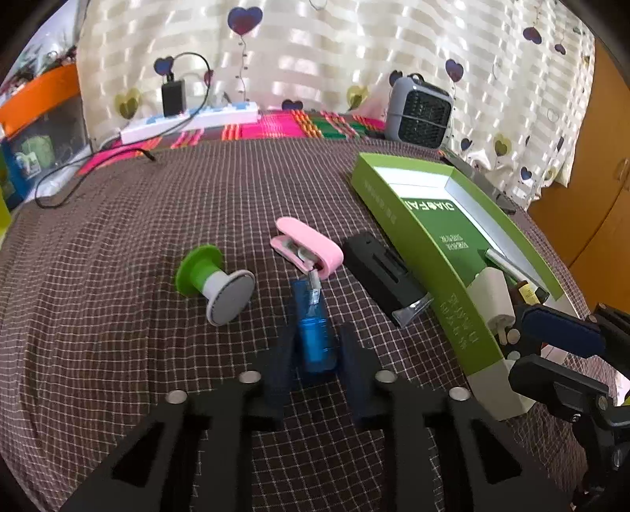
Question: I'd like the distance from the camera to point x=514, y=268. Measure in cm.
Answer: That's 16.3 centimeters.

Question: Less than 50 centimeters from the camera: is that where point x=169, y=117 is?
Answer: yes

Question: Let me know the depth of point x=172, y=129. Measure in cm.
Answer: The camera is 30.7 centimeters from point x=172, y=129.

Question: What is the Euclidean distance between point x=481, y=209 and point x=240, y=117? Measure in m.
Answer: My estimate is 0.387 meters.

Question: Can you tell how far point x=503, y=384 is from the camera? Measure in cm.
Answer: Roughly 9.1 centimeters.

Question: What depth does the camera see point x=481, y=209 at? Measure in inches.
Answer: Roughly 9.0 inches.

